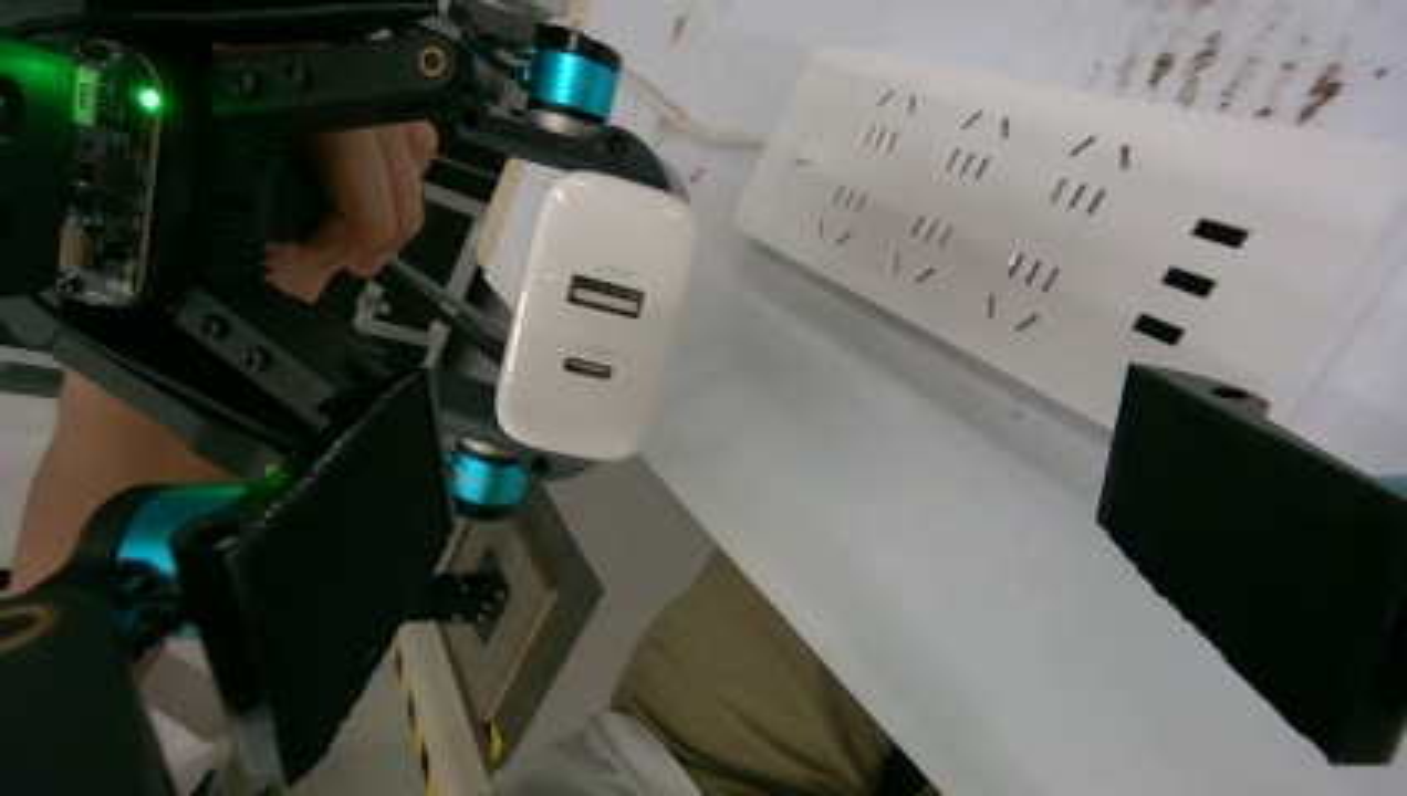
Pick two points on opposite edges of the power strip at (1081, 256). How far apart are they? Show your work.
Real size ≈ 21.5 cm
Edge pixels: (743, 197), (1365, 306)
Size in pixels = √((1365 − 743)² + (306 − 197)²) = 631 px
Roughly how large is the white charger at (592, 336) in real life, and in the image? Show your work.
Real size ≈ 4.7 cm
Edge pixels: (563, 453), (631, 183)
Size in pixels = √((631 − 563)² + (453 − 183)²) = 278 px
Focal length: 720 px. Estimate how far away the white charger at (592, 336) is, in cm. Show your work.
Depth = focal length × real size ÷ size in pixels = 720 × 4.7 ÷ 278 = 12.2 cm
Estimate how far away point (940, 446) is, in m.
0.263
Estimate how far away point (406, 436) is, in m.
0.086
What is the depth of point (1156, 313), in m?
0.193
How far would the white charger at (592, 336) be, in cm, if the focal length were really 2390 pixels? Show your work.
Depth = focal length × real size ÷ size in pixels = 2390 × 4.7 ÷ 278 = 40.4 cm
